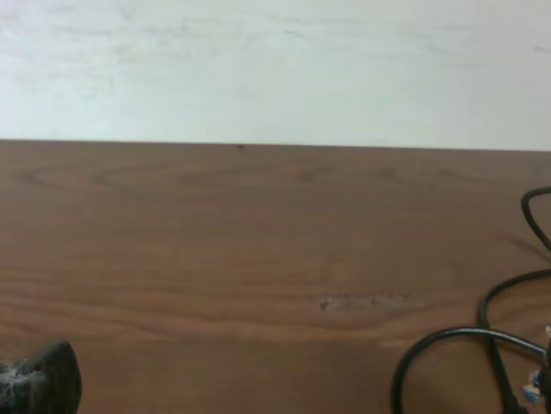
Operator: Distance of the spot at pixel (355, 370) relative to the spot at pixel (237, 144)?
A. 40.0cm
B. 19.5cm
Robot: A
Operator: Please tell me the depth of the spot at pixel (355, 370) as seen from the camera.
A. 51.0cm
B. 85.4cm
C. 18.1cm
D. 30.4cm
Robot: D
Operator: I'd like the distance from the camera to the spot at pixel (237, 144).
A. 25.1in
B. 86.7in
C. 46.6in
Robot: A
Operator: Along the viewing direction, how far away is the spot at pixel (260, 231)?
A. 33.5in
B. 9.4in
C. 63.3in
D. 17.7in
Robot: D
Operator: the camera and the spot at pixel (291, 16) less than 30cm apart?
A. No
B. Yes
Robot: A
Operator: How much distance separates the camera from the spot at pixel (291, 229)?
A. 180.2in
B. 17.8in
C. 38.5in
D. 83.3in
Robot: B
